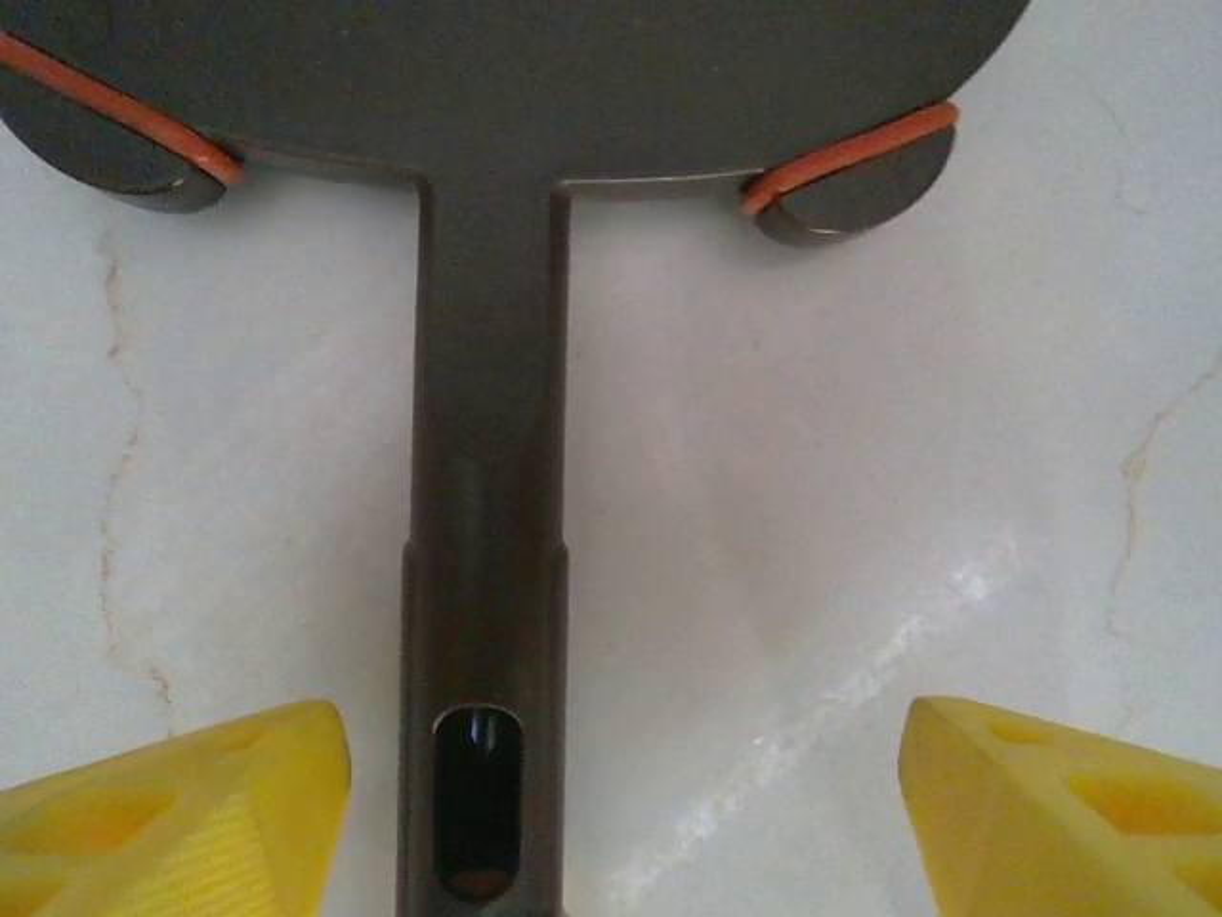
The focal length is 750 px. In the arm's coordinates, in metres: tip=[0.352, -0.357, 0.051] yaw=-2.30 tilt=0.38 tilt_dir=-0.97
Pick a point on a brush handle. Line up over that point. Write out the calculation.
Brush handle: at (485, 574)
Where the gripper would land: (606, 657)
Error right in the image ~ -0.017 m
Error up in the image ~ 0.019 m
Image right, in the arm's axes = (cos(yaw), sin(yaw)) = (cos(-2.30), sin(-2.30)) = (-0.666, -0.746)
Image up, in the arm's axes = (-sin(yaw), cos(yaw)) = (0.746, -0.666)
Move = error right * image right + error up * image up = -0.017 * (-0.666, -0.746) + 0.019 * (0.746, -0.666) = (0.025, 0.000) m
New position = tip + move = (0.352, -0.357) + (0.025, 0.000) = (0.377, -0.357) m
Distance to move = sqrt(0.025**2 + 0.000**2) = 0.025 m
Already lined up (within 0.02 m)? 0.025 >= 0.02, so no
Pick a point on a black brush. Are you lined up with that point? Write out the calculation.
Black brush: at (516, 86)
Where the gripper would land: (606, 657)
Error right in the image ~ -0.012 m
Error up in the image ~ 0.081 m
Image right, in the arm's axes = (cos(yaw), sin(yaw)) = (cos(-2.30), sin(-2.30)) = (-0.666, -0.746)
Image up, in the arm's axes = (-sin(yaw), cos(yaw)) = (0.746, -0.666)
Move = error right * image right + error up * image up = -0.012 * (-0.666, -0.746) + 0.081 * (0.746, -0.666) = (0.068, -0.045) m
New position = tip + move = (0.352, -0.357) + (0.068, -0.045) = (0.420, -0.402) m
Distance to move = sqrt(0.068**2 + (-0.045)**2) = 0.082 m
Lined up (within 0.02 m)? 0.082 >= 0.02, so no
